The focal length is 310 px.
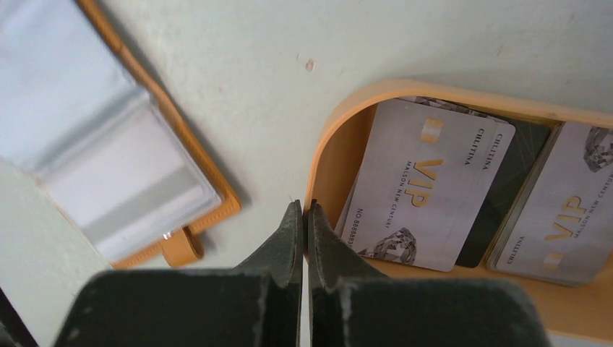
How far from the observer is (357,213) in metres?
0.159

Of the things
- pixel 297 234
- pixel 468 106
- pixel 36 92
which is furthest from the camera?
pixel 36 92

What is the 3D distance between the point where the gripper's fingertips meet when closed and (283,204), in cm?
3.4

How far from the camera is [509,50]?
0.140m

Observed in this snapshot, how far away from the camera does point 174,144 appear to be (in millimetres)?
161

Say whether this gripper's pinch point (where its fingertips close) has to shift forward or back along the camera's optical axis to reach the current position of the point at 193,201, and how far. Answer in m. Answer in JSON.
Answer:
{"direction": "forward", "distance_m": 0.020}

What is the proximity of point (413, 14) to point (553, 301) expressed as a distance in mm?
159

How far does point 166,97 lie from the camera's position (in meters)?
0.160

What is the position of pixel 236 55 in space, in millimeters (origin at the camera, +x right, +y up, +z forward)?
(-35, 57, 151)

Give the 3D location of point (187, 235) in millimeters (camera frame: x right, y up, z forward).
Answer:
(-72, -36, 184)

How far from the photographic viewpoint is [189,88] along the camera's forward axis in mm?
159

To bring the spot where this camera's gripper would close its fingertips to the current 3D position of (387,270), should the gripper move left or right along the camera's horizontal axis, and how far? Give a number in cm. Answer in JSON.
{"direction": "right", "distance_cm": 4.4}

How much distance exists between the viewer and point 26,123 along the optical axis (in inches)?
6.48

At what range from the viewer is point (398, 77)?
0.149m

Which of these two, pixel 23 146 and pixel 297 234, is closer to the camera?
pixel 297 234

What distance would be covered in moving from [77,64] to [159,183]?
6.9cm

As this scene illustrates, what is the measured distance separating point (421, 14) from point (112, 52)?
0.479 ft

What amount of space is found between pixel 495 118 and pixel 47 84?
21.7cm

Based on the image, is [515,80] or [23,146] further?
[23,146]

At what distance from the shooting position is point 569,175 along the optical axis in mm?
143

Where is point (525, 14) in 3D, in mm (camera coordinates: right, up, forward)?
(94, 69, 134)

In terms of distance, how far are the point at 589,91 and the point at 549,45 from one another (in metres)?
0.031

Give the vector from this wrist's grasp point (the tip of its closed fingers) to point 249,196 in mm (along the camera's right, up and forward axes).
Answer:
(-33, 3, 31)

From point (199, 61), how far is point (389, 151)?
10.3 centimetres

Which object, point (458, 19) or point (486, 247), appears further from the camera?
point (486, 247)

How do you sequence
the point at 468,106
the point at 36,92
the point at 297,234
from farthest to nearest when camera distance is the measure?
the point at 36,92 → the point at 468,106 → the point at 297,234

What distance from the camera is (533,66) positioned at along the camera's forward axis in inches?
5.59
